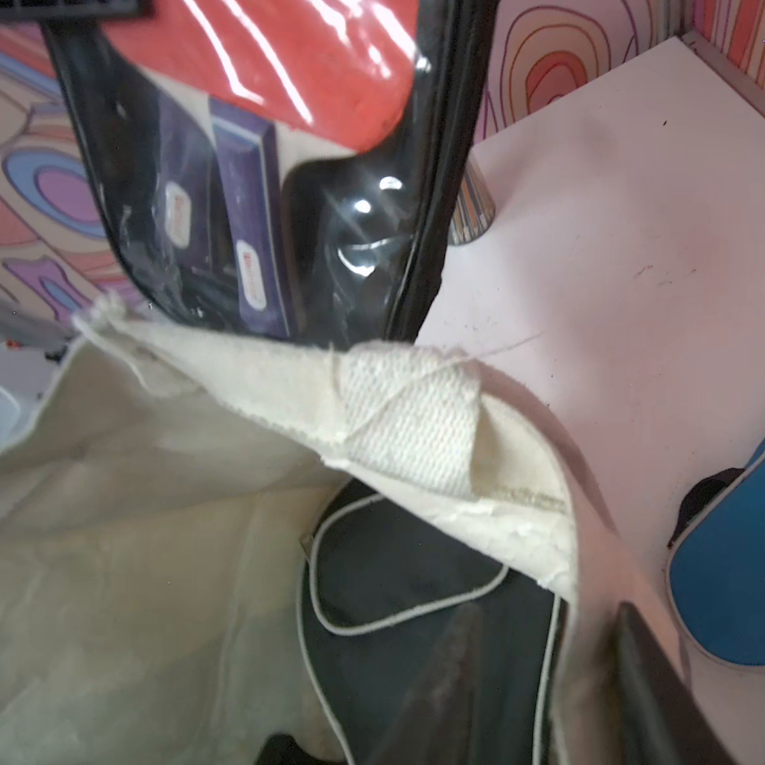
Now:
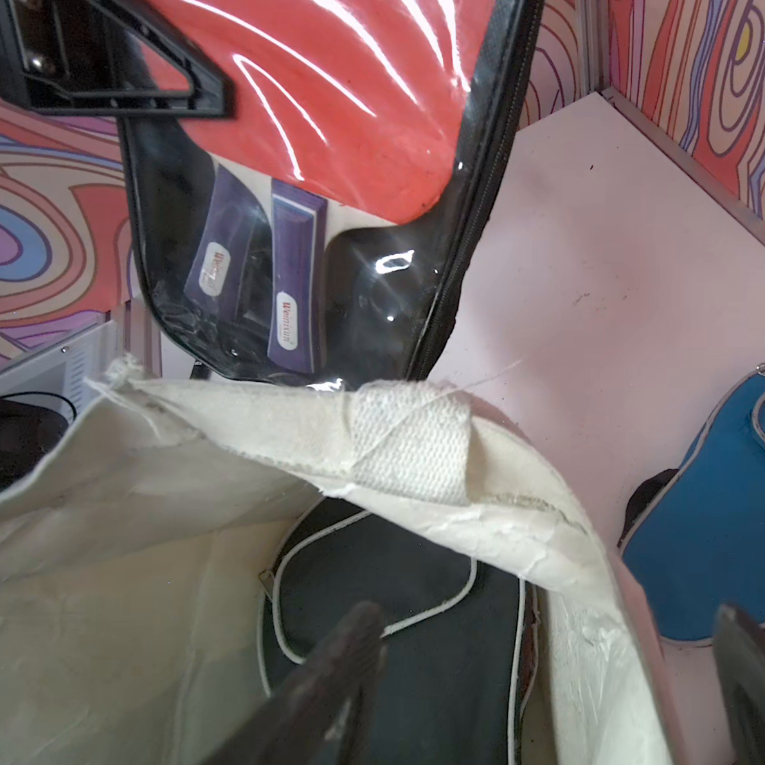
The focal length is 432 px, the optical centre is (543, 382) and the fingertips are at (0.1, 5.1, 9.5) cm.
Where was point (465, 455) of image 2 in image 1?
[471, 441]
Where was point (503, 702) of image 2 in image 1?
[531, 701]
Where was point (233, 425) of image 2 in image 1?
[222, 380]
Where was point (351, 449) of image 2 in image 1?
[343, 421]
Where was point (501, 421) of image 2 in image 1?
[522, 403]
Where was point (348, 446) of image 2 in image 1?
[340, 416]
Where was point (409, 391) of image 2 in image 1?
[408, 358]
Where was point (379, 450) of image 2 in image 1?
[374, 425]
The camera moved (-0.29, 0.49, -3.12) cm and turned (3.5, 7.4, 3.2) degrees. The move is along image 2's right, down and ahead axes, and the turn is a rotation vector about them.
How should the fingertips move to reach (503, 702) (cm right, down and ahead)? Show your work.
In image 1: (531, 701)
Lens distortion: small
Without the rotation = (531, 701) rotated by (-3.5, -7.4, -3.2) degrees = (492, 749)
Parallax in y = 749 - 702 = 47 px
Pixels from centre = 749 - 382 = 367 px
Depth = (focal length * move down - pixels from centre * move ahead) / parallax = (432 * 0.49 - 367 * (-3.12)) / 47 = (211.68 - (-1145.04)) / 47 = 1356.72 / 47 = 28.9 cm
Right of the camera ~ -2.6 cm
Down from the camera ~ 20.0 cm
Offset = (right, down, depth) - fingertips = (-2.6, 20.0, 28.9) - (0.1, 5.1, 9.5) = (-2.7, 14.9, 19.4) cm
Would closing now pinch that exact spot? no
